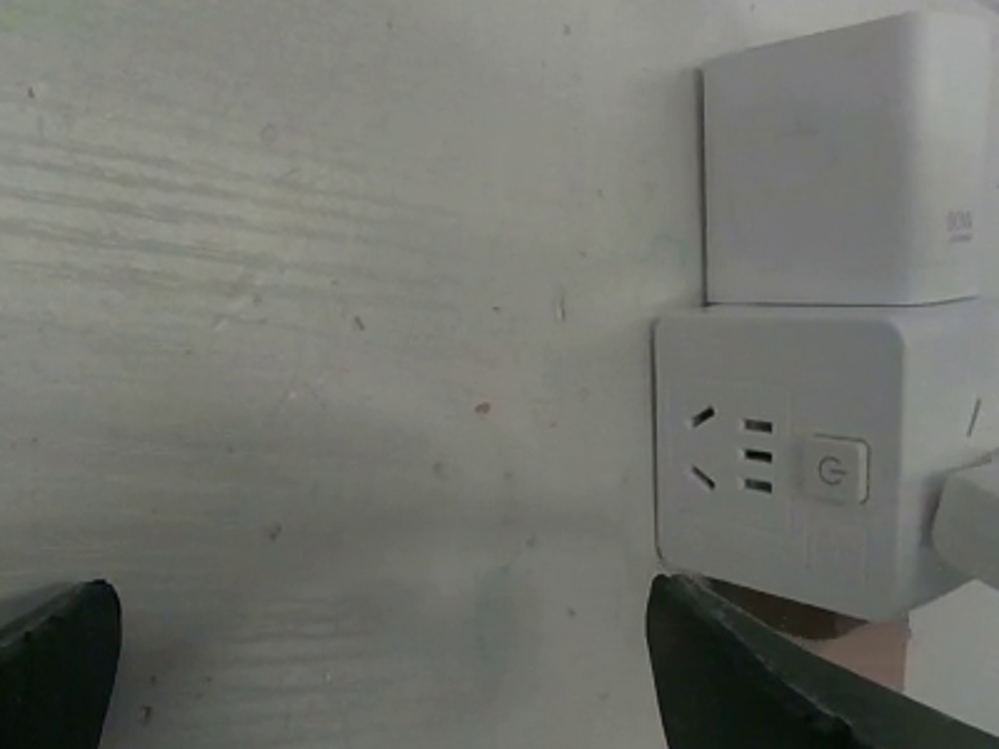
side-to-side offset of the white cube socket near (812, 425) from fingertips right by 8.1 cm
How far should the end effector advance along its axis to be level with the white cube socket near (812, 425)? 4.5 cm
